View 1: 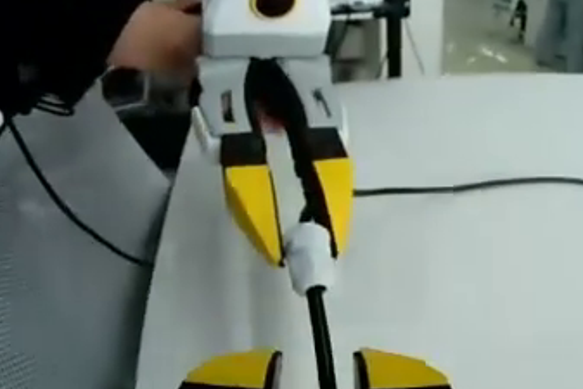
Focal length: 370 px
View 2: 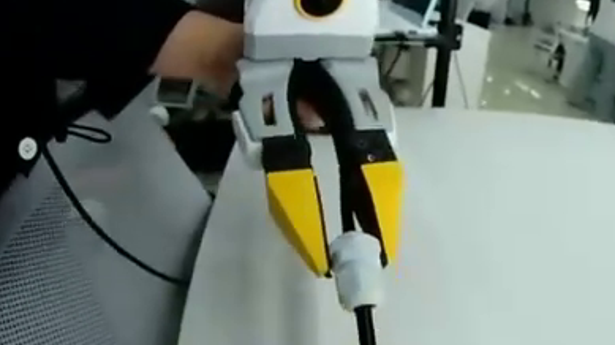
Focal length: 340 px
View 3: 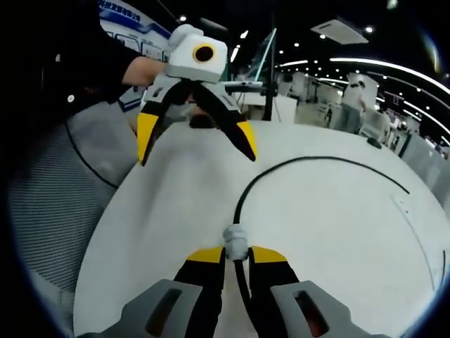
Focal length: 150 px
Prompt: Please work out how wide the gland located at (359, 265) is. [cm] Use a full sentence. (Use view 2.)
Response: The breadth of the gland located at (359, 265) is about 1.8 cm.

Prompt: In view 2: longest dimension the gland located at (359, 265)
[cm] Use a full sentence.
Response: The object referred to as the gland located at (359, 265) is roughly 3.0 cm long.

